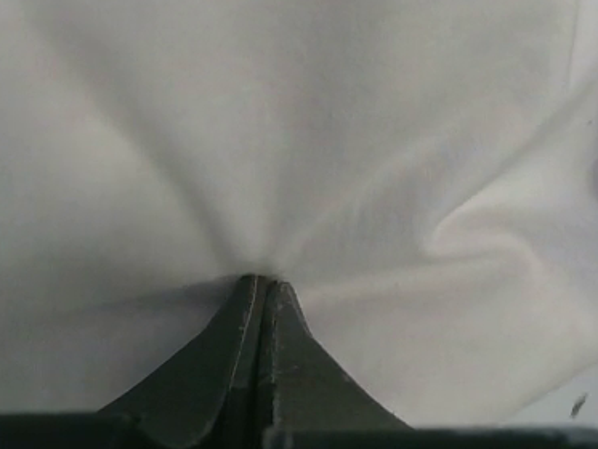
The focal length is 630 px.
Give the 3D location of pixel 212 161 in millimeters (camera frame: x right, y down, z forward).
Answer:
(-19, -14, 139)

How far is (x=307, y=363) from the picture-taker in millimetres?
95

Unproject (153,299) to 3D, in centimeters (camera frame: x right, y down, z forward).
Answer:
(-3.4, 1.7, 14.6)

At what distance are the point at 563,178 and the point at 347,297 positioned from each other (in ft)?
0.259

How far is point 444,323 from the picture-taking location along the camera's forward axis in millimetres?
186

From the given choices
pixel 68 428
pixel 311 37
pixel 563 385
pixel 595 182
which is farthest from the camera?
pixel 563 385

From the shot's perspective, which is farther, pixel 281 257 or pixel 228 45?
pixel 281 257

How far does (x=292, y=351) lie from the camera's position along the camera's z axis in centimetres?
9.9

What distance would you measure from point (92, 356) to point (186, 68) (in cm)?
6.9

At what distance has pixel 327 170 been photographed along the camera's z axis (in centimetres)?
15.3

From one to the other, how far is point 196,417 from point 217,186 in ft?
0.245

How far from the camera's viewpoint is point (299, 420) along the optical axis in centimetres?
7.4

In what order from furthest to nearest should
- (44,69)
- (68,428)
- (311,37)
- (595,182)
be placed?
(595,182), (311,37), (44,69), (68,428)

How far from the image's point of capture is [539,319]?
198 mm

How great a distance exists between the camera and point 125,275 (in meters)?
0.140

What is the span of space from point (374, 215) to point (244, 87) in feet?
0.159

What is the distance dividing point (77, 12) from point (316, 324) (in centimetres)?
9.6

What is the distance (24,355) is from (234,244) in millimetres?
52

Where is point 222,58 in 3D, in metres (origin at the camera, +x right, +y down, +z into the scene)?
(-0.016, -0.036, 0.132)

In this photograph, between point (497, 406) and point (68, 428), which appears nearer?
point (68, 428)

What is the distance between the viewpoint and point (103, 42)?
0.121 meters

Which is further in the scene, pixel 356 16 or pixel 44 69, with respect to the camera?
pixel 356 16

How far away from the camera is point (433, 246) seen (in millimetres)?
171
